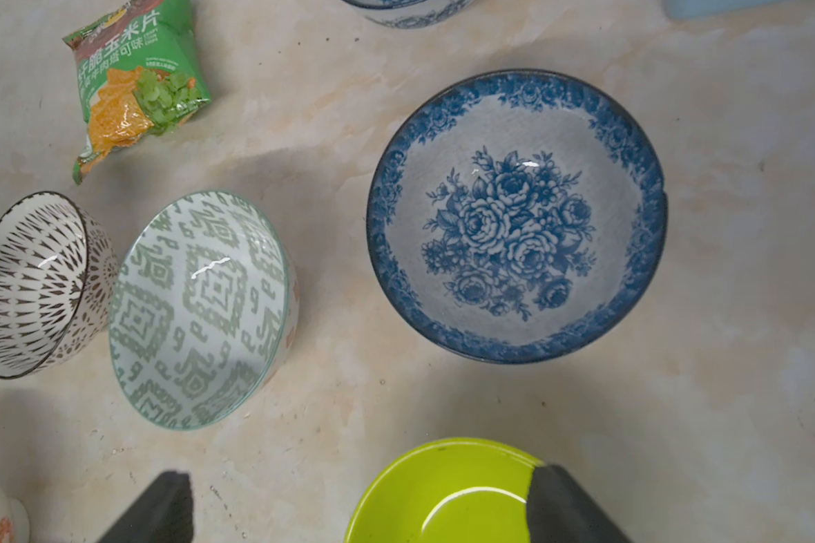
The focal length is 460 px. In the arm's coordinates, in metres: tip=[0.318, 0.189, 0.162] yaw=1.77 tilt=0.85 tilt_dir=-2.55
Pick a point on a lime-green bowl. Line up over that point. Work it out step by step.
Lime-green bowl: pixel (441, 526)
Where the gripper would land: (478, 410)
Offset right in the image ~ -0.017 m
Offset up in the image ~ -0.045 m
Image right, in the arm's axes = (cos(yaw), sin(yaw)) = (cos(1.77), sin(1.77)) = (-0.198, 0.980)
Image up, in the arm's axes = (-sin(yaw), cos(yaw)) = (-0.980, -0.198)
Move = offset right * image right + offset up * image up = -0.017 * (-0.198, 0.980) + (-0.045) * (-0.980, -0.198) = (0.047, -0.008) m
New position = tip + move = (0.318, 0.189) + (0.047, -0.008) = (0.365, 0.181) m
Length of the move = sqrt(0.047**2 + (-0.008)**2) = 0.048 m
Lined up before moving (within 0.02 m)? 0.048 >= 0.02, so no
